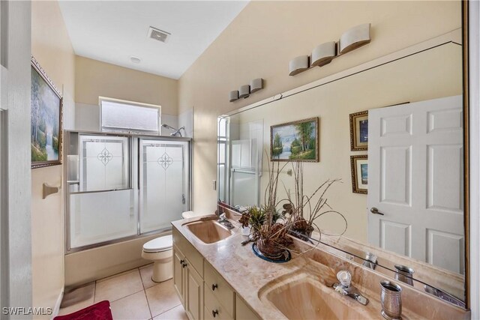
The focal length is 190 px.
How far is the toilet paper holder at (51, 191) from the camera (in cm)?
139.2
